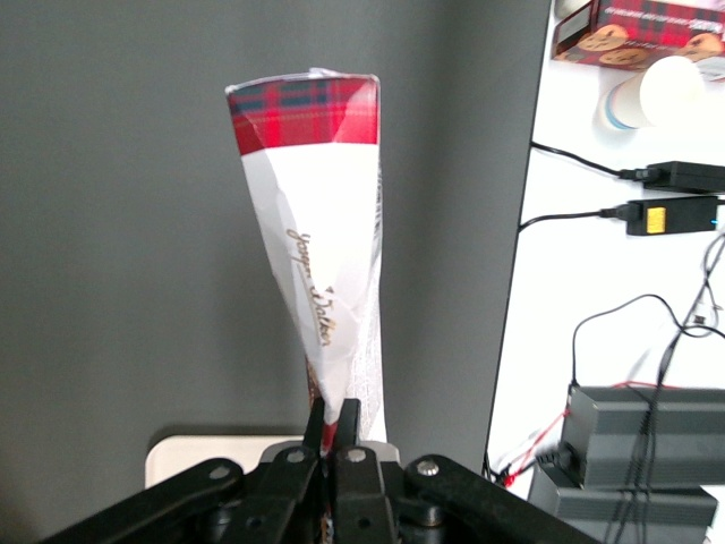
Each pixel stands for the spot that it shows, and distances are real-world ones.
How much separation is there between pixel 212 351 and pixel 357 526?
0.467m

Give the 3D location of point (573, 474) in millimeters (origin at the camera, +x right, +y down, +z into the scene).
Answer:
(261, 247, 549)

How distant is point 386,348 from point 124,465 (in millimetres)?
342

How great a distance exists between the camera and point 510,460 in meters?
0.579

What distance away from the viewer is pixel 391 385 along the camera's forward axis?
556 mm

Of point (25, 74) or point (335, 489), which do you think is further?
point (25, 74)

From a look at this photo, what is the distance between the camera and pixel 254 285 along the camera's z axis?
20.03 inches

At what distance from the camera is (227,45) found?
464 mm

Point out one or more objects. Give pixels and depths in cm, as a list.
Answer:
- box (321, 283): 12.0 cm

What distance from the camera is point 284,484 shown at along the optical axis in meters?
0.101

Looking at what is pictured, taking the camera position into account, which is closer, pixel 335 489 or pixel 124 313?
pixel 335 489

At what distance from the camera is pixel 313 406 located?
0.152 m

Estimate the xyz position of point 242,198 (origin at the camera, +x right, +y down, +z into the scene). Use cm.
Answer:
(-13.8, -8.8, 49.2)

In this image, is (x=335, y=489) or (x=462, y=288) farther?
(x=462, y=288)

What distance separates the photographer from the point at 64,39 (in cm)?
44.0

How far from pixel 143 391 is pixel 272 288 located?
19.2 centimetres

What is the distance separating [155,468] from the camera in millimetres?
523

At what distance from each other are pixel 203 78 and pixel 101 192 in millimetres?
163
